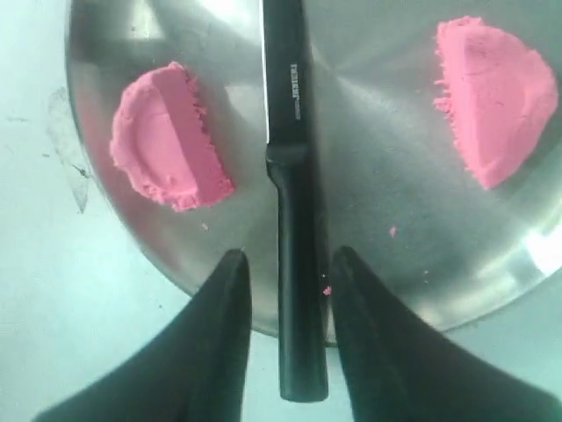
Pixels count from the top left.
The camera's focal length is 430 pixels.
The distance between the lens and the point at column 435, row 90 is 19.5 cm.
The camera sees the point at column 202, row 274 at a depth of 22.4 cm.
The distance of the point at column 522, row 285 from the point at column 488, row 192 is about 4.2 cm.
